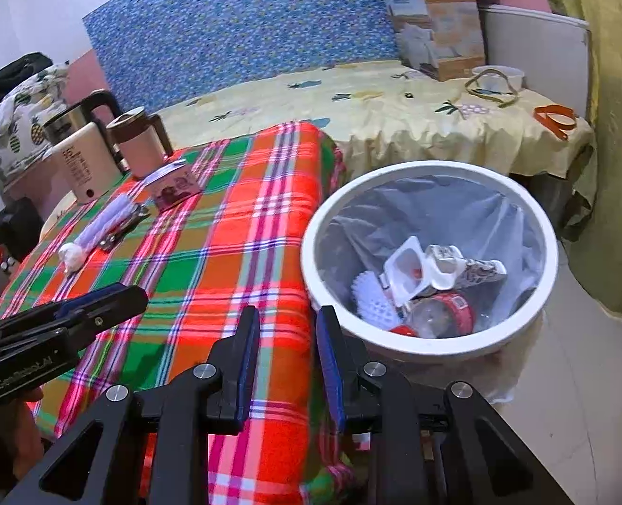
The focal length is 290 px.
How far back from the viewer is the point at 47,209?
0.93 meters

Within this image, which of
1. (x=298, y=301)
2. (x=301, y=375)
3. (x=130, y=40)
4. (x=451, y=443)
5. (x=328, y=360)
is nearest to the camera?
(x=451, y=443)

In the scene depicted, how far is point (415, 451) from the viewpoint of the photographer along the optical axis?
50mm

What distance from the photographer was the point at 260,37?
1169 mm

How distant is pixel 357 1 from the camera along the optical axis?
1050 mm

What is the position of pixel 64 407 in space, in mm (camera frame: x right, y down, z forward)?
(-225, 150, 167)

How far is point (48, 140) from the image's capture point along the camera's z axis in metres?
0.40

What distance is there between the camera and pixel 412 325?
257 millimetres

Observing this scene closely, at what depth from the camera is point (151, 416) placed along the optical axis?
0.193 feet

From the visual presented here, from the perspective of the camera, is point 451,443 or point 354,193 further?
point 354,193

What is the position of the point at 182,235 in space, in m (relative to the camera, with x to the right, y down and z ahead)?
(-0.156, -0.021, 0.329)

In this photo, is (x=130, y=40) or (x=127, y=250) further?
(x=130, y=40)

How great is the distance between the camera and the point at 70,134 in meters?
0.41

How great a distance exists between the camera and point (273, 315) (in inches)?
8.89

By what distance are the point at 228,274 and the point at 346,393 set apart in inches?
8.51

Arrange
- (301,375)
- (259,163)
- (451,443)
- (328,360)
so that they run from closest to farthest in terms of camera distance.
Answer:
(451,443) → (328,360) → (301,375) → (259,163)

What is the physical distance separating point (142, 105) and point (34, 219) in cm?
90.2

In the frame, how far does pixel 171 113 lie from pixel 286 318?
55.52 inches

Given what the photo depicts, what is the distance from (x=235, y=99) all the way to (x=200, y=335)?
1234 millimetres

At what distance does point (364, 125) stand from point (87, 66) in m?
1.61

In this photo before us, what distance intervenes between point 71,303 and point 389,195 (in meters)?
0.34

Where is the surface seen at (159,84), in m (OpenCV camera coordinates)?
(-0.826, -0.939, 1.253)

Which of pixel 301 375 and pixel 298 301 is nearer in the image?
pixel 301 375
